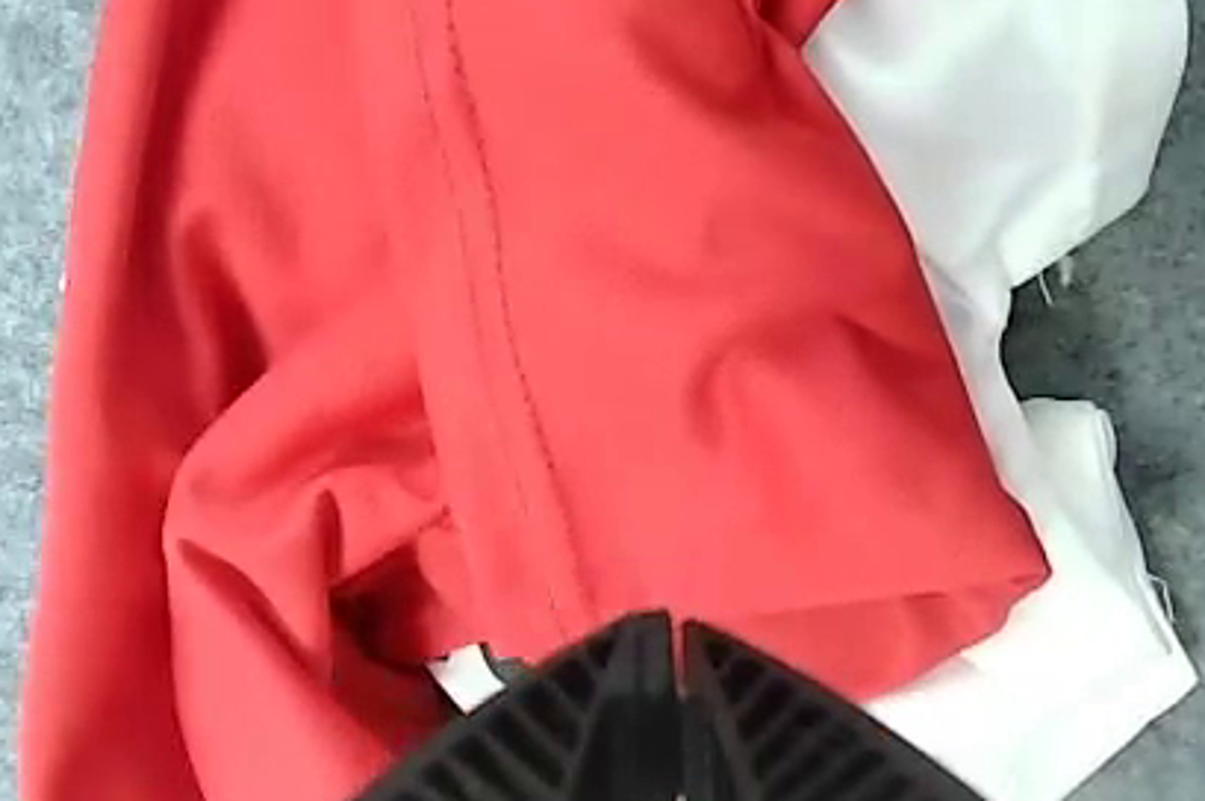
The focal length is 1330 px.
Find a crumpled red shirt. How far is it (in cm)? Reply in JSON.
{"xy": [517, 216], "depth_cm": 18.7}
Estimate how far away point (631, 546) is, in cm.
19.9
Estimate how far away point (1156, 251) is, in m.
0.243
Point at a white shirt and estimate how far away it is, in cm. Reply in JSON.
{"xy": [1014, 101], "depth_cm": 21.5}
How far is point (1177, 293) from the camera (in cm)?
24.3
